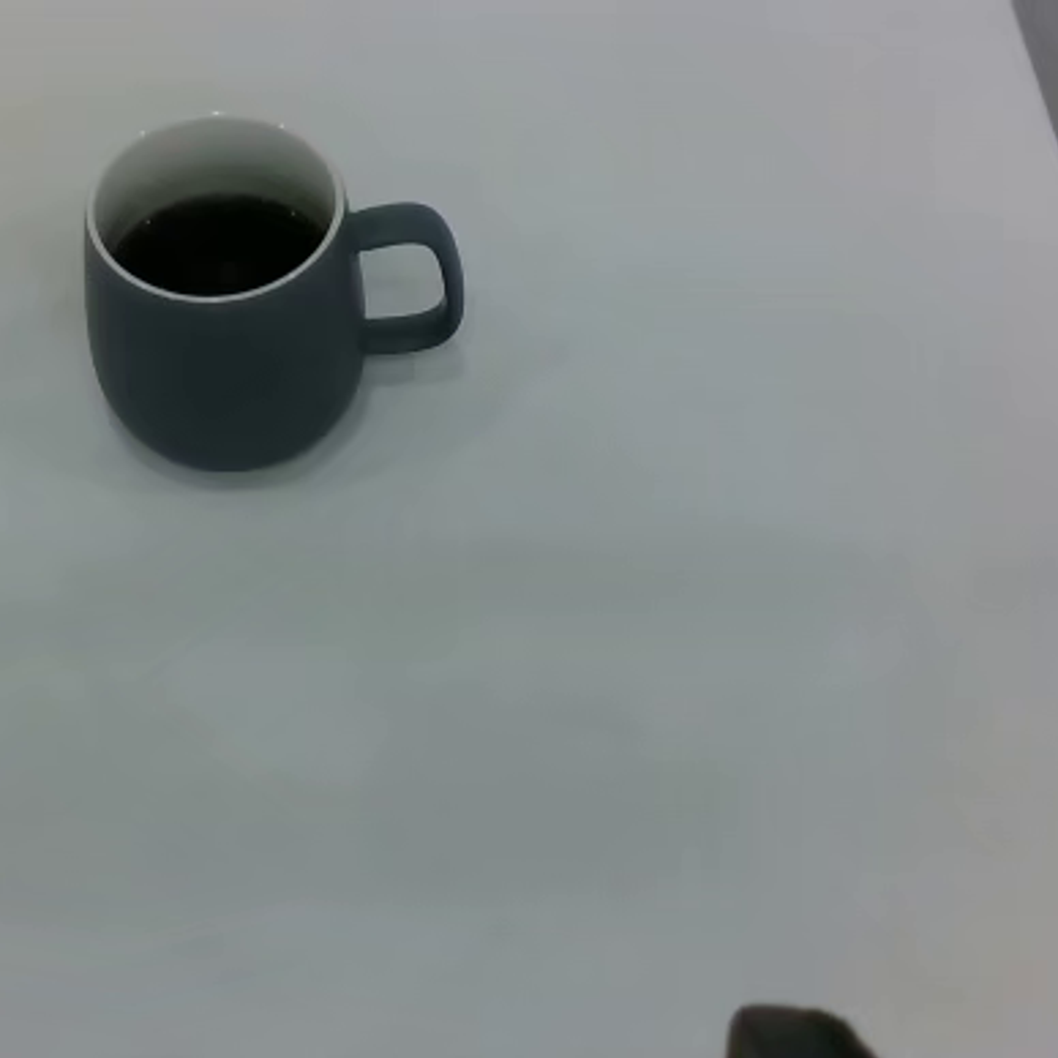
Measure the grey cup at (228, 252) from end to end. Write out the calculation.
Physical span ≈ 11.2 cm
Endpoints: (141, 141), (348, 405)
Span in pixels = √((348 − 141)² + (405 − 141)²) = 335 px
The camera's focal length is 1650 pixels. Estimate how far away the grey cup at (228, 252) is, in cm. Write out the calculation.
Depth = focal length × physical span ÷ span in pixels = 1650 × 11.2 ÷ 335 = 55.2 cm
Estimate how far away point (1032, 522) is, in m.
0.566
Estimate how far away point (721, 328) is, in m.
0.611
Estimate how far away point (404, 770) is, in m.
0.520
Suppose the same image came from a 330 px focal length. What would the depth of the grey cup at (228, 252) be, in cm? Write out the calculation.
Depth = focal length × physical span ÷ span in pixels = 330 × 11.2 ÷ 335 = 11.0 cm
